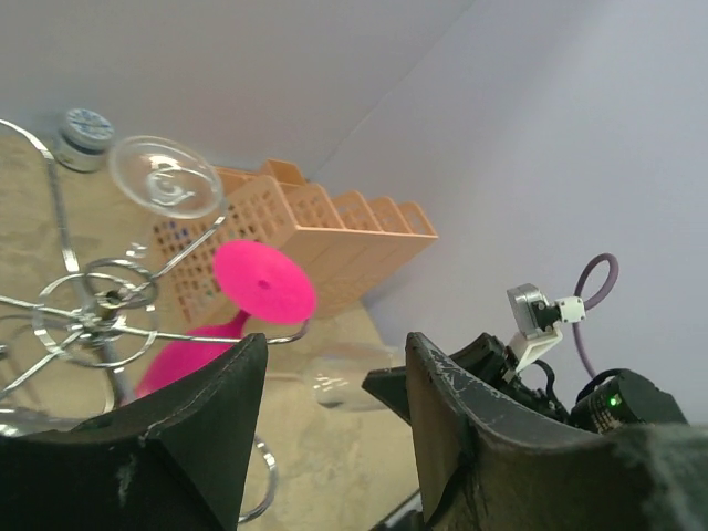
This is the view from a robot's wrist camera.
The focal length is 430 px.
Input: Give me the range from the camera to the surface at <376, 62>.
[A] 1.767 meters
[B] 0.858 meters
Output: B
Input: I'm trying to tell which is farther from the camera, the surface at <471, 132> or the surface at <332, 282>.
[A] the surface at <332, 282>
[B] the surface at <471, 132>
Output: B
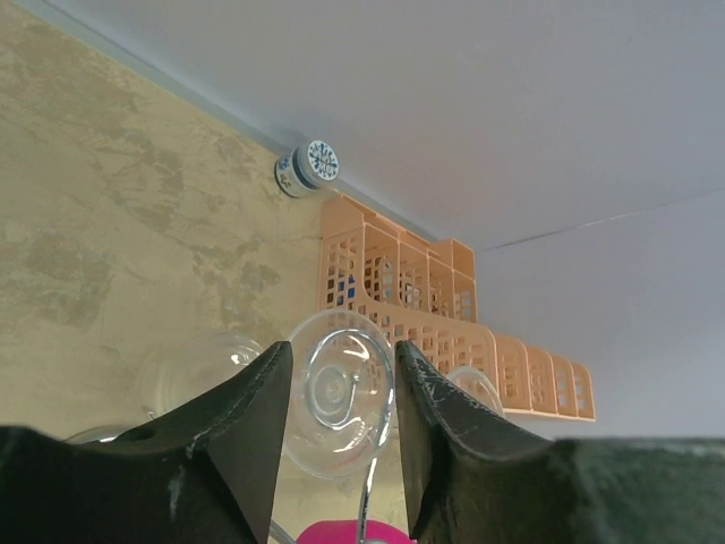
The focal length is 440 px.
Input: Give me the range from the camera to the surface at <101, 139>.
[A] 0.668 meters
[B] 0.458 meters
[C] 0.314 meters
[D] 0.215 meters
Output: B
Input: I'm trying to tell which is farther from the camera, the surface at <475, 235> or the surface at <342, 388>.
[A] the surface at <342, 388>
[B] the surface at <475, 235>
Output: B
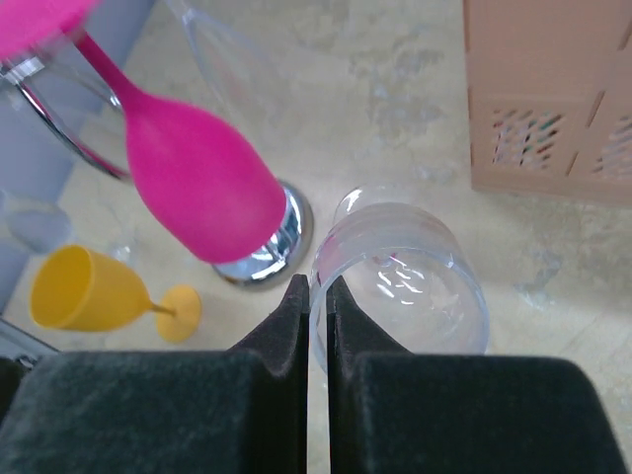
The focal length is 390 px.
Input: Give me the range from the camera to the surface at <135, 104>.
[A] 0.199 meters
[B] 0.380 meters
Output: A
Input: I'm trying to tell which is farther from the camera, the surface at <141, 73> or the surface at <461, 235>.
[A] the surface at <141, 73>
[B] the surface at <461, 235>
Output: A
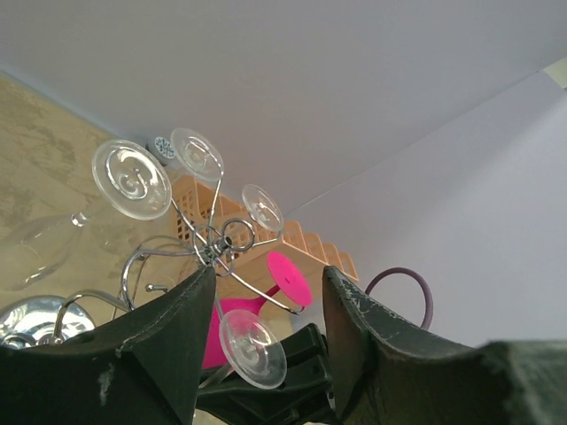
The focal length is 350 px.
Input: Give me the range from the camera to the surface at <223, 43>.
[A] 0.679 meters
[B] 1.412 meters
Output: A
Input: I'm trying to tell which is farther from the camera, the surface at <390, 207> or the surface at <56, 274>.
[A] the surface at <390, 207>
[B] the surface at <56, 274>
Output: A
